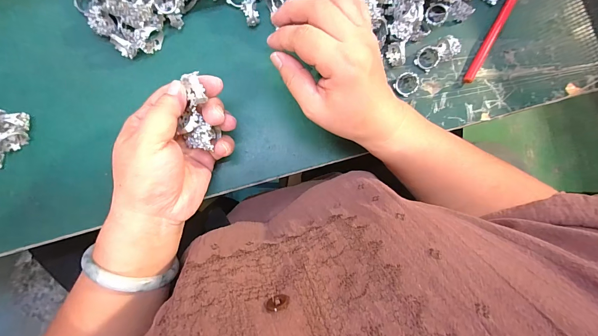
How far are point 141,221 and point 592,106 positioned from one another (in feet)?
5.386

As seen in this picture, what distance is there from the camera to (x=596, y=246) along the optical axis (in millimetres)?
182

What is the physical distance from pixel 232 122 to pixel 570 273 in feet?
0.772

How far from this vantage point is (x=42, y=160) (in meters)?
0.263

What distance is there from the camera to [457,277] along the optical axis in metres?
0.156

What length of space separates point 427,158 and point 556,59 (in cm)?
22.2

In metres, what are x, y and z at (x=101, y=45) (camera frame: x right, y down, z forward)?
(-0.184, -0.114, 0.276)

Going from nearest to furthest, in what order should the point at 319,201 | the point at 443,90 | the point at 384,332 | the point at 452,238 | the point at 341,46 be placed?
1. the point at 384,332
2. the point at 452,238
3. the point at 341,46
4. the point at 319,201
5. the point at 443,90

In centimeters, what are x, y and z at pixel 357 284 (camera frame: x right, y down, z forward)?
(3.3, 6.6, 16.6)

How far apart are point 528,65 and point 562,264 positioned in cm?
25.1

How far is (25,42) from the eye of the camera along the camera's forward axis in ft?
0.877

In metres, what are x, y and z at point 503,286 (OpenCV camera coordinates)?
(0.105, 0.061, 0.152)

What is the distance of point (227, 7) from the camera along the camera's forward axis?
0.289 m

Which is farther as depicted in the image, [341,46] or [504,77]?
[504,77]

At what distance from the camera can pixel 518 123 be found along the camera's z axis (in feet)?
3.777

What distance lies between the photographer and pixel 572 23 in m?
0.335

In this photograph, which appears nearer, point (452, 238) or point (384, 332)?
point (384, 332)

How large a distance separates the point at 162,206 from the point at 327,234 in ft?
0.392

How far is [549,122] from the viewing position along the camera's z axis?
116.8 cm

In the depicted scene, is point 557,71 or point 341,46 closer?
point 341,46

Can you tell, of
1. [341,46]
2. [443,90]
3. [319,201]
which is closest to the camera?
[341,46]

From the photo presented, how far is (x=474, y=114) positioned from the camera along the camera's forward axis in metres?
0.315

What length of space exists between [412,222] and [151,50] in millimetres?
270
